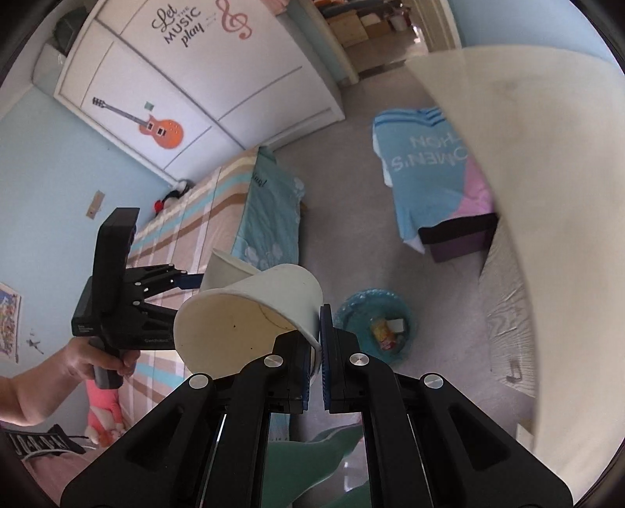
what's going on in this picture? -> a gripper is holding a white cup-like object in a bedroom with a striped bed, a white wardrobe and a pale table, while a hand holds another black gripper on the left.
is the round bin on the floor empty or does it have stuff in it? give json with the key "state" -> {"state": "has stuff in it"}
Give the depth of the white wardrobe at (x=176, y=78) relative to the camera. A rough figure will do. -> around 1141 millimeters
Estimate depth: the surface at (x=333, y=120). A rough figure will do. -> around 1544 millimeters
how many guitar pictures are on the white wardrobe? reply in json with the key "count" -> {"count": 1}
Need the closer of the surface at (x=361, y=256) and the teal trash bin at (x=375, y=324) to the camera. -> the teal trash bin at (x=375, y=324)
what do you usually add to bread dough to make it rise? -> yeast
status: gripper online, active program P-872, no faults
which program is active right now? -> P-872
Let me know the depth of the striped bed at (x=195, y=219). A rough figure will do. -> around 1043 millimeters
